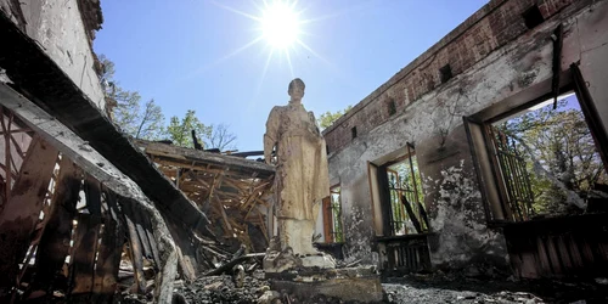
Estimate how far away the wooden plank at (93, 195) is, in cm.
213.9
